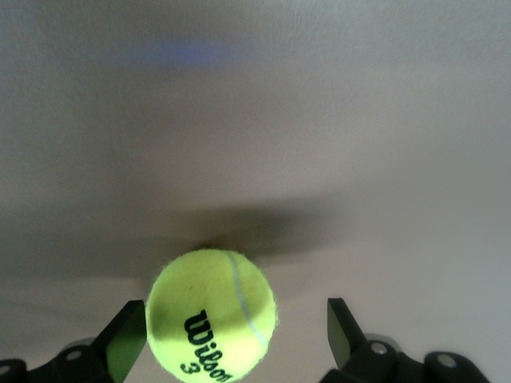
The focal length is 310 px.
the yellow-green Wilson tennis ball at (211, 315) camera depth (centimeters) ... 13.6
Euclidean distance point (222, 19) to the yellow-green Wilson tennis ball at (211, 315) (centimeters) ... 12.4
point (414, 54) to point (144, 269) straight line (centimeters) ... 17.9
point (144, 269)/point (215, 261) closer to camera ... point (215, 261)
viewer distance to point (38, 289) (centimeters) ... 17.9
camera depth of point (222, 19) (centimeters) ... 12.2
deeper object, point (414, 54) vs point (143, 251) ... point (143, 251)
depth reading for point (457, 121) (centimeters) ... 15.8
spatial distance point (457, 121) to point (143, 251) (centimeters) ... 18.2
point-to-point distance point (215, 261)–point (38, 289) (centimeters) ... 11.2
